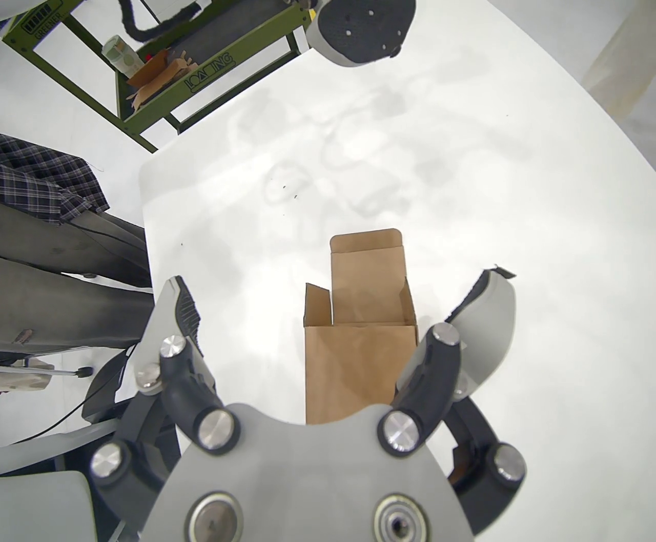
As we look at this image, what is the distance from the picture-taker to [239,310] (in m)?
0.31

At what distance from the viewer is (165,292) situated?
0.336 feet

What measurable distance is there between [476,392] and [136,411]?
26.5 cm

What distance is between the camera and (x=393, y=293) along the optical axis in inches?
10.17

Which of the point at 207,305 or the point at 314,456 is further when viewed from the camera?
the point at 207,305

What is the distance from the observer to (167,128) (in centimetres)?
122.2

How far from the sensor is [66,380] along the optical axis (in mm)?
1062

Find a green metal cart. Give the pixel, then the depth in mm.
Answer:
(159, 105), 669 mm

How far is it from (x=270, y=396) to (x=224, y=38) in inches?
37.23

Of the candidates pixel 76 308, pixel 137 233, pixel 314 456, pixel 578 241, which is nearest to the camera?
pixel 314 456

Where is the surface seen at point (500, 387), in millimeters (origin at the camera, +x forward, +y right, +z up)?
(215, 167, -123)

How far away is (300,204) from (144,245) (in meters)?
0.56

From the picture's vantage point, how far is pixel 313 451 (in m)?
0.06

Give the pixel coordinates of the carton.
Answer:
(359, 349)

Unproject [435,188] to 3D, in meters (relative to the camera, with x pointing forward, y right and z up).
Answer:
(0.270, 0.127, 0.075)

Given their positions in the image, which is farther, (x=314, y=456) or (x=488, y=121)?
(x=488, y=121)

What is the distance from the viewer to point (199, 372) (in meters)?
0.08

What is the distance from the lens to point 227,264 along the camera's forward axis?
32.8 cm

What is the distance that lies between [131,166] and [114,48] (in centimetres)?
75.8
